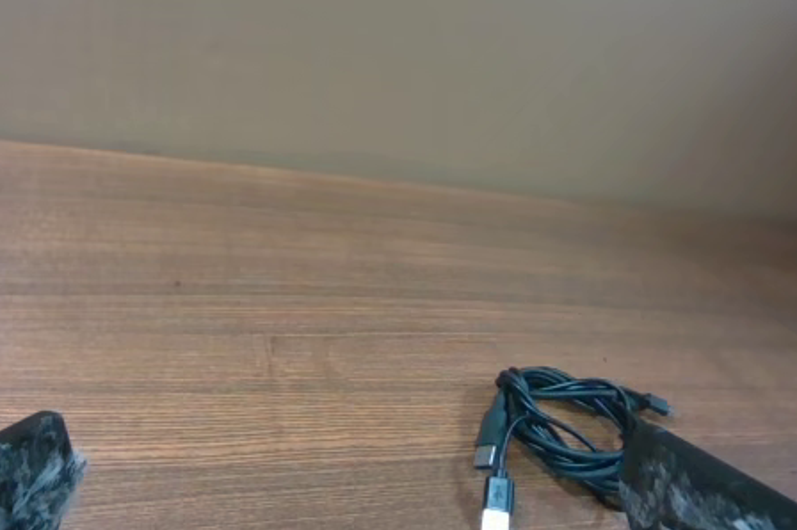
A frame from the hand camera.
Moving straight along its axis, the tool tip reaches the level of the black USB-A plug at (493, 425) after 7.2 in.
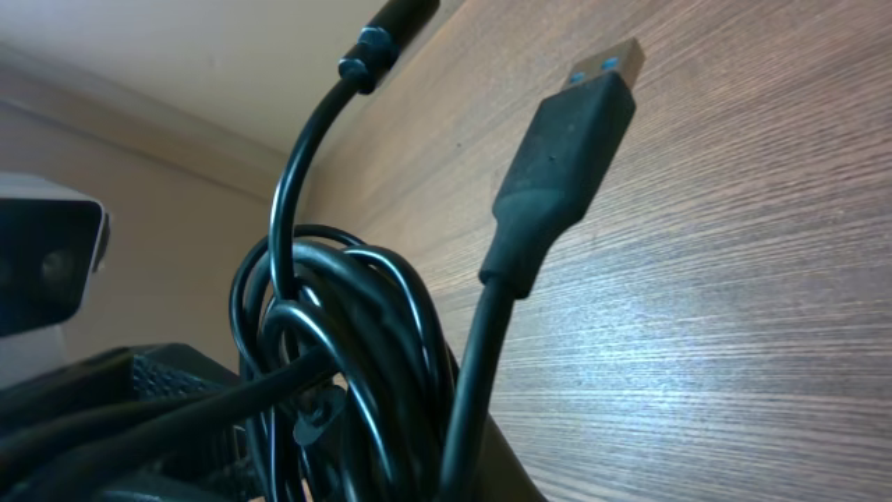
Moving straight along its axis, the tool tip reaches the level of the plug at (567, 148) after 1.0 in.
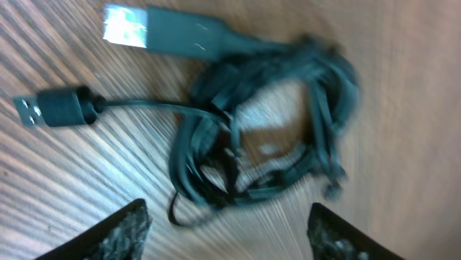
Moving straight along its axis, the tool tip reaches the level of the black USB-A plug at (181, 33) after 0.9 in.
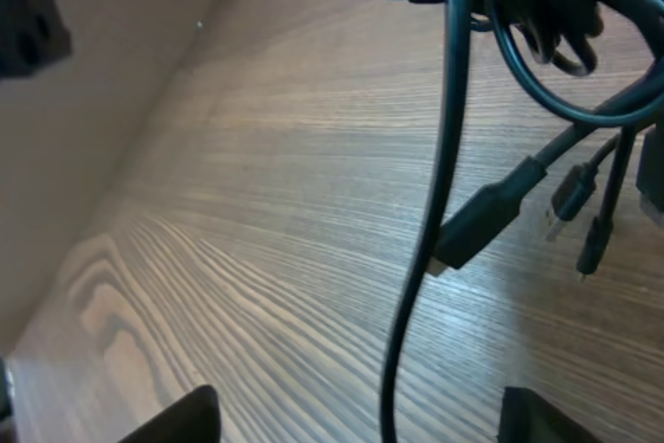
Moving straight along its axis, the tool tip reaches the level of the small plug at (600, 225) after 3.7 in.
